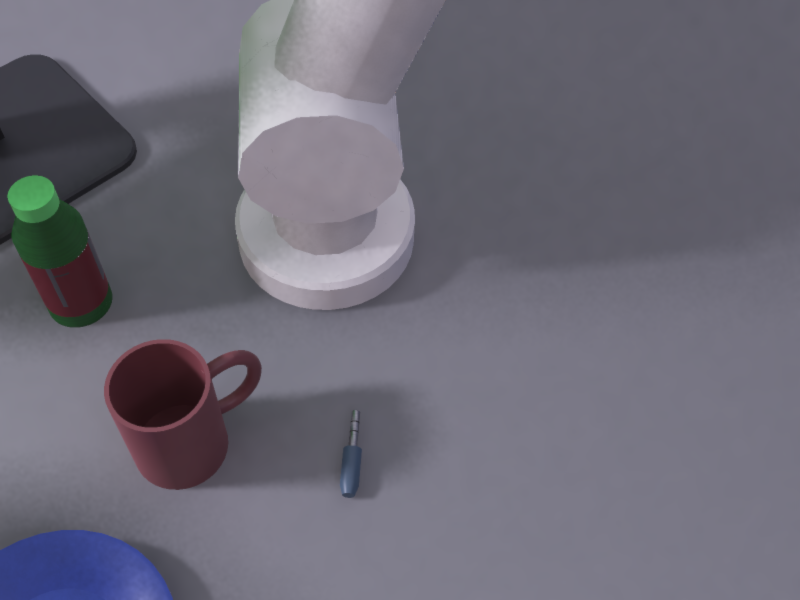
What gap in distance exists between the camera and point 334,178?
2.113 ft

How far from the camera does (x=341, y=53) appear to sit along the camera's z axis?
1.907 ft

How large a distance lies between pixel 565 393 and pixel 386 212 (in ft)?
0.644

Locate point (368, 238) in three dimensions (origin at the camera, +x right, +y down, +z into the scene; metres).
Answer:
(-0.024, -0.047, 0.753)

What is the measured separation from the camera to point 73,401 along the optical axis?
71.0 cm

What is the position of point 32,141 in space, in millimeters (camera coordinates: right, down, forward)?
(-312, -135, 833)

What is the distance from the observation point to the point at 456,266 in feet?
2.571

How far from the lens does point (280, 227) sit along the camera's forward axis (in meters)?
0.741

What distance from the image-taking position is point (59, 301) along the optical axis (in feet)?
2.343

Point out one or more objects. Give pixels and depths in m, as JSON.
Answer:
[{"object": "bottle", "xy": [58, 253], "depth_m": 0.670}]

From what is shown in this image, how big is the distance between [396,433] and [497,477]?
3.07 inches

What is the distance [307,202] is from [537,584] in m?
0.296

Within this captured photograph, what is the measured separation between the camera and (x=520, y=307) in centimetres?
76.3

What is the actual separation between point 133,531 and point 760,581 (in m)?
0.419

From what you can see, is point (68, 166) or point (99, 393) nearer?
point (99, 393)

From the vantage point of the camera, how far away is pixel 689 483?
0.686 meters

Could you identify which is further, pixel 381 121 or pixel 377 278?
pixel 377 278

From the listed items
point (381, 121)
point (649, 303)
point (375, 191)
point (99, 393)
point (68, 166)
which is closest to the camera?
point (381, 121)
